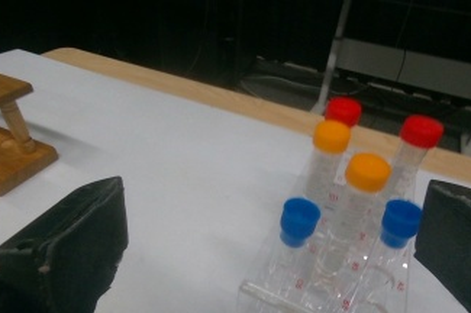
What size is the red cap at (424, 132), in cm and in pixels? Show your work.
Actual size ~ 1.9 cm
Edge pixels: (405, 123), (437, 139)
Apparent size = sqrt((437 - 405)**2 + (139 - 123)**2) = 36 px
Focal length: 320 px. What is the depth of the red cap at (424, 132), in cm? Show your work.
Distance from the camera = focal length * actual size / apparent size = 320 * 1.9 / 36 = 16.9 cm
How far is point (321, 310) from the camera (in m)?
0.153
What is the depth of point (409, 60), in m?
1.483
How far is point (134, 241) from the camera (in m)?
0.261
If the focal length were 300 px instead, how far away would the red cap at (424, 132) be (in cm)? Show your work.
Distance from the camera = focal length * actual size / apparent size = 300 * 1.9 / 36 = 15.8 cm
